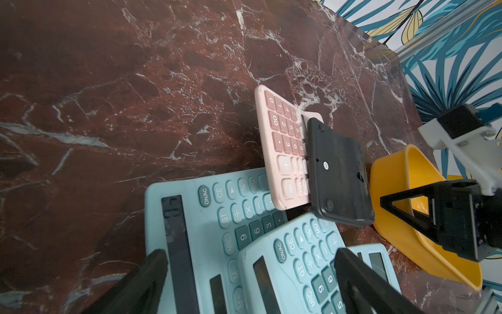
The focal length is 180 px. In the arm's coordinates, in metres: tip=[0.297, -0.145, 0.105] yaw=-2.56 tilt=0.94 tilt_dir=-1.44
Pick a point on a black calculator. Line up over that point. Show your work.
Black calculator: pixel (336, 171)
Spot straight below the gripper: (214, 245)
Offset right in the image ≈ 0.147 m
Offset up in the image ≈ 0.072 m
Image right, in the arm's axes = (cos(yaw), sin(yaw)) = (cos(-2.56), sin(-2.56)) = (-0.836, -0.549)
Image up, in the arm's axes = (-sin(yaw), cos(yaw)) = (0.549, -0.836)
Move = offset right × image right + offset up × image up = 0.147 × (-0.836, -0.549) + 0.072 × (0.549, -0.836) = (-0.083, -0.141) m
Goal = tip + move = (0.297, -0.145) + (-0.083, -0.141) = (0.214, -0.286) m
Distance to move = √((-0.083)² + (-0.141)²) = 0.164 m
Lined up before the move (within 0.02 m)? 0.164 ≥ 0.02, so no
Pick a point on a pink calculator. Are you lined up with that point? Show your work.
Pink calculator: pixel (279, 147)
Spot straight below the gripper: (214, 245)
Offset right in the image ≈ 0.051 m
Offset up in the image ≈ 0.080 m
Image right, in the arm's axes = (cos(yaw), sin(yaw)) = (cos(-2.56), sin(-2.56)) = (-0.836, -0.549)
Image up, in the arm's axes = (-sin(yaw), cos(yaw)) = (0.549, -0.836)
Move = offset right × image right + offset up × image up = 0.051 × (-0.836, -0.549) + 0.080 × (0.549, -0.836) = (0.001, -0.095) m
Goal = tip + move = (0.297, -0.145) + (0.001, -0.095) = (0.298, -0.240) m
Distance to move = √(0.001² + (-0.095)²) = 0.095 m
Lined up (within 0.02 m)? 0.095 ≥ 0.02, so no
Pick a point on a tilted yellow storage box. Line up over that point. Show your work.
Tilted yellow storage box: pixel (391, 179)
Spot straight below the gripper: (214, 245)
Offset right in the image ≈ 0.282 m
Offset up in the image ≈ 0.076 m
Image right, in the arm's axes = (cos(yaw), sin(yaw)) = (cos(-2.56), sin(-2.56)) = (-0.836, -0.549)
Image up, in the arm's axes = (-sin(yaw), cos(yaw)) = (0.549, -0.836)
Move = offset right × image right + offset up × image up = 0.282 × (-0.836, -0.549) + 0.076 × (0.549, -0.836) = (-0.194, -0.218) m
Goal = tip + move = (0.297, -0.145) + (-0.194, -0.218) = (0.103, -0.363) m
Distance to move = √((-0.194)² + (-0.218)²) = 0.292 m
Lined up before the move (within 0.02 m)? 0.292 ≥ 0.02, so no
